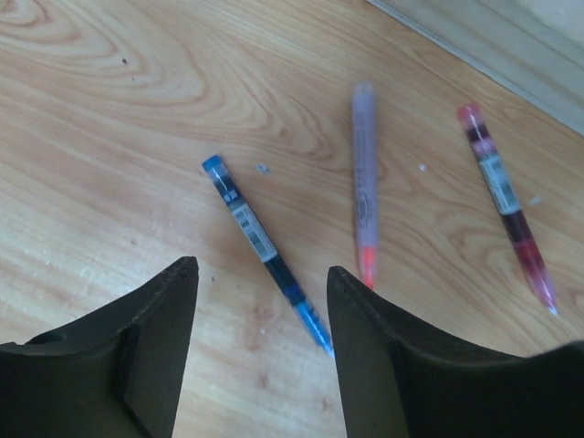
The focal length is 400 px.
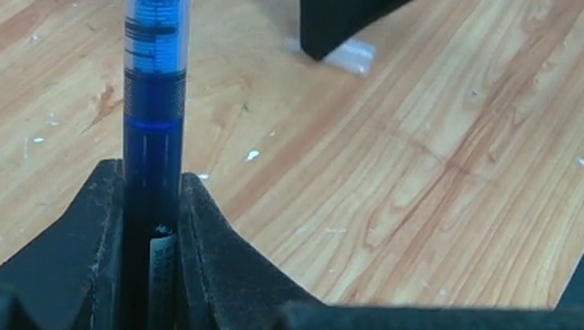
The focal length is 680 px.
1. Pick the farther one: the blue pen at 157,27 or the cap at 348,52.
cap
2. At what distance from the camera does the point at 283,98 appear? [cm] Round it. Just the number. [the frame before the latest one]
20
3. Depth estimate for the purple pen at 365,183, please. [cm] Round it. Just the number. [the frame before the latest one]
20
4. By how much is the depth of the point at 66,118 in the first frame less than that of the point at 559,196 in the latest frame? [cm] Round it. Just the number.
16
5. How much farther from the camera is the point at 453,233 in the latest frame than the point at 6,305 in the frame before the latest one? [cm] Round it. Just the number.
13
